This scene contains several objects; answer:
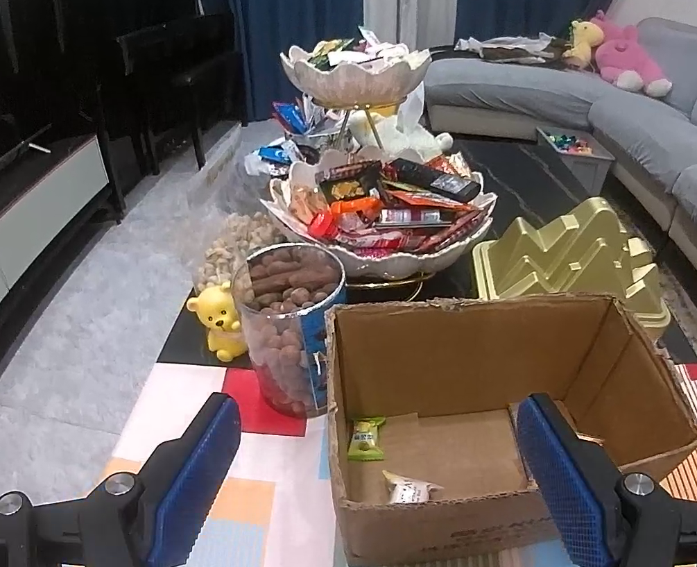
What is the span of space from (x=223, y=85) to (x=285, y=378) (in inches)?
85.00

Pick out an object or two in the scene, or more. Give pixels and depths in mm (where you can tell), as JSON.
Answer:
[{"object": "box", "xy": [452, 347], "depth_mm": 326}, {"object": "small green snack", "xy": [367, 435], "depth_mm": 356}, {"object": "two-level bowl stand", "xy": [385, 201], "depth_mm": 472}, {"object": "colourful mat", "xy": [218, 493]}, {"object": "white snack", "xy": [408, 487], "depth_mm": 323}, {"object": "yellow bear", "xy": [218, 318], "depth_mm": 434}]

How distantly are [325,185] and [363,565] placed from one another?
18.24 inches

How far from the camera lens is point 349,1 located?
2.047 metres

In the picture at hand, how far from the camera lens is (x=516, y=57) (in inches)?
67.91

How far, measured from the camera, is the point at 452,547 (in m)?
0.251

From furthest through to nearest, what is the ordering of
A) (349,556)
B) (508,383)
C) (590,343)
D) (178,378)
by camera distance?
(178,378), (508,383), (590,343), (349,556)

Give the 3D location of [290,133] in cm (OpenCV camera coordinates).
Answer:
(-12.3, -30.9, 84.2)

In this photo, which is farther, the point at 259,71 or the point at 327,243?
the point at 259,71

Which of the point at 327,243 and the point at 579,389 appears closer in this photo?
the point at 579,389

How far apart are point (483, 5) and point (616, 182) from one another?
133.6 cm

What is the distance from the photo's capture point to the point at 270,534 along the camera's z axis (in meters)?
0.310

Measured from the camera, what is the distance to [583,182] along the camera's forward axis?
1.506m

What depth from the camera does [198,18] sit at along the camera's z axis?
176.0 cm

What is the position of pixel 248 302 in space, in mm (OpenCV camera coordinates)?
(-92, 17, 386)

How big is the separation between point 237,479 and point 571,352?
32.1 centimetres

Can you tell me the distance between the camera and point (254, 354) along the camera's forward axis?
0.367m

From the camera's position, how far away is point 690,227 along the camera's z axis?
0.965 m
